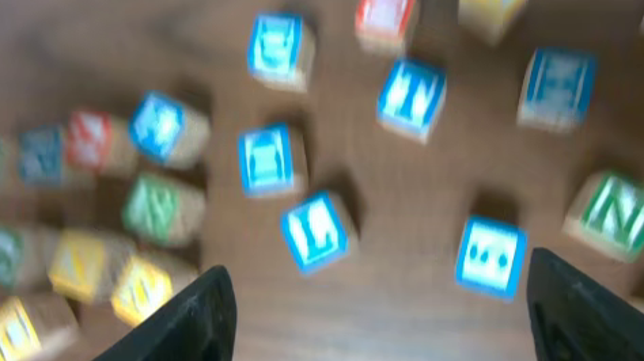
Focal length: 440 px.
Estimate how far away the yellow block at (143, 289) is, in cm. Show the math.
Physical size ~ 3.6 cm
Endpoints: (127, 323), (156, 266)
Size in pixels = sqrt((156 - 127)**2 + (323 - 266)**2) = 64 px
Distance = focal length * physical size / size in pixels = 440 * 3.6 / 64 = 24.8 cm
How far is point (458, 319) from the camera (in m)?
0.246
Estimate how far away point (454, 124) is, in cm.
26.5
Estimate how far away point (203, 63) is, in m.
0.301
